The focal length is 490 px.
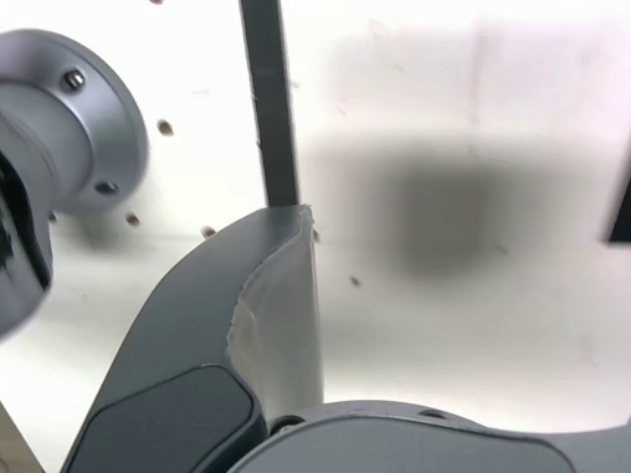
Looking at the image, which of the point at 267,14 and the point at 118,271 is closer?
the point at 267,14

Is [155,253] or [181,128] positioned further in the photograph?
[155,253]

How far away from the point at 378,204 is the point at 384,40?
88 mm

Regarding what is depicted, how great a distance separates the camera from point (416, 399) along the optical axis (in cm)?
36.3

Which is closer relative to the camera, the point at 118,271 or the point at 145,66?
the point at 145,66

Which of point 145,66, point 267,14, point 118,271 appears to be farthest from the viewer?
point 118,271

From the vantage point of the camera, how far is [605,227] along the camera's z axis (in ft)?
0.883

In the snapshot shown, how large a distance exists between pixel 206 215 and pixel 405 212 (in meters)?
0.120

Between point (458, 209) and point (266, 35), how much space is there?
0.453ft

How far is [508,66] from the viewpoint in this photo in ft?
0.761

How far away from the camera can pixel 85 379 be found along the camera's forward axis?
1.329ft

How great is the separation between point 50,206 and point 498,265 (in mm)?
247

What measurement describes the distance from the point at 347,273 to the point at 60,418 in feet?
1.081

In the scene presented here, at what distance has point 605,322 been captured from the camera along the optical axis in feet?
0.994

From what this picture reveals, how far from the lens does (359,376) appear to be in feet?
1.176

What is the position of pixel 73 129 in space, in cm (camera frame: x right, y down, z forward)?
(-12.5, -5.5, 24.9)

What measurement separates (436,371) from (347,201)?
0.490 feet

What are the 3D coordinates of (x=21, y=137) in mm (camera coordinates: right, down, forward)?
(-131, -44, 214)

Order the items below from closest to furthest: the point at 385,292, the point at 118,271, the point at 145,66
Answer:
the point at 145,66
the point at 385,292
the point at 118,271

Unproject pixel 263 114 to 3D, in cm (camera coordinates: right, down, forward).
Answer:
(-2.7, -6.4, 26.0)

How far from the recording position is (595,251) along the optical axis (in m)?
0.278

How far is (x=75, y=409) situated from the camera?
43.2 centimetres

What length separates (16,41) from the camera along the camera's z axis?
9.60 inches
